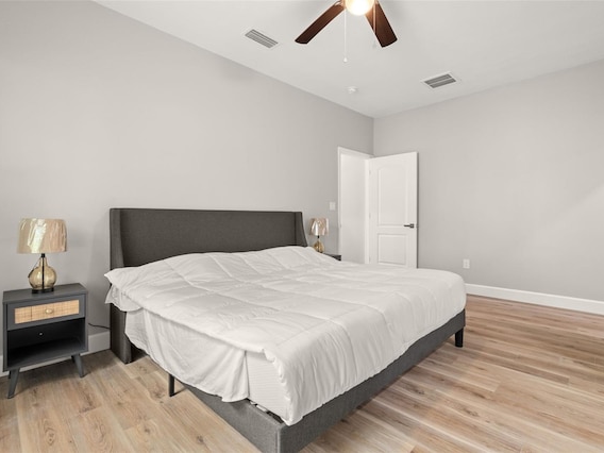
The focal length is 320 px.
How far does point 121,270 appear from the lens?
2.53 metres

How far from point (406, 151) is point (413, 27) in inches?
98.2

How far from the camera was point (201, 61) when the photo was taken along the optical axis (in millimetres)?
3368

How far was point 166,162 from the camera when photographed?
314 cm

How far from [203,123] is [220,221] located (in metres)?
1.03

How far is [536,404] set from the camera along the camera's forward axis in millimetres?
1831

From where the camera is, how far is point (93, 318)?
276 cm

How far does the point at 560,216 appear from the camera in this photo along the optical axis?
3768 millimetres

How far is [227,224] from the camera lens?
3.51 meters

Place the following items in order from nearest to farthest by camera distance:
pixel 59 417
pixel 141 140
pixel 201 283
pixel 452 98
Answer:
pixel 59 417, pixel 201 283, pixel 141 140, pixel 452 98

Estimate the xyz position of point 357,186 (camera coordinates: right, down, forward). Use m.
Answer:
(1.02, -0.72, 5.78)

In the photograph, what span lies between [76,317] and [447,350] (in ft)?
9.26

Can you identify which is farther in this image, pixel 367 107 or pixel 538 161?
pixel 367 107

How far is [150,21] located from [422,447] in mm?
3778

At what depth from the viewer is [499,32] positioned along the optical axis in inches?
116

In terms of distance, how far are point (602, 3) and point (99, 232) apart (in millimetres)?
4589

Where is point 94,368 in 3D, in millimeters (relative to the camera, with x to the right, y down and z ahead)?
(-1524, 1045, 2442)

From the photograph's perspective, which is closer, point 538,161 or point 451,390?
point 451,390

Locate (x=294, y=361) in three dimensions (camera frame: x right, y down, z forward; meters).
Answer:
(-0.03, 0.51, 1.23)

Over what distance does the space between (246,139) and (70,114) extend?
1.66 m

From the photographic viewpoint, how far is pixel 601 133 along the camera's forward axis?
3.49 m

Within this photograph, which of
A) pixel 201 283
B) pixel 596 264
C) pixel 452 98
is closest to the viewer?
pixel 201 283
